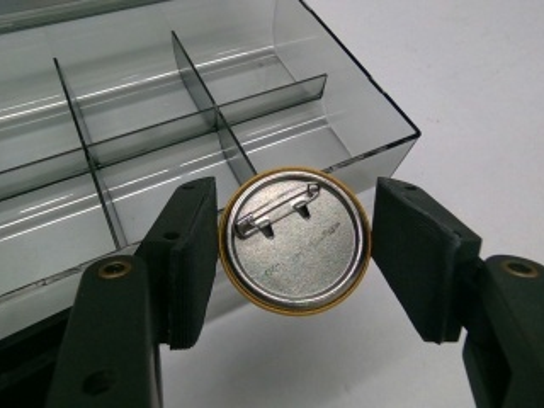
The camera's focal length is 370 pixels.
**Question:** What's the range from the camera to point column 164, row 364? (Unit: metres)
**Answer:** 0.134 metres

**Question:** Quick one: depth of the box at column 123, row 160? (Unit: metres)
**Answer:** 0.170 metres

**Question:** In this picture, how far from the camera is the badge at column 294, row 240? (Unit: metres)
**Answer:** 0.099 metres

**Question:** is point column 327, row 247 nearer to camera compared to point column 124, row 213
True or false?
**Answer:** true

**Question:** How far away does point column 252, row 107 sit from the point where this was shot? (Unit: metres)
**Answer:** 0.180 metres

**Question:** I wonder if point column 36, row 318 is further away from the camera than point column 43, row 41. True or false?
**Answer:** false

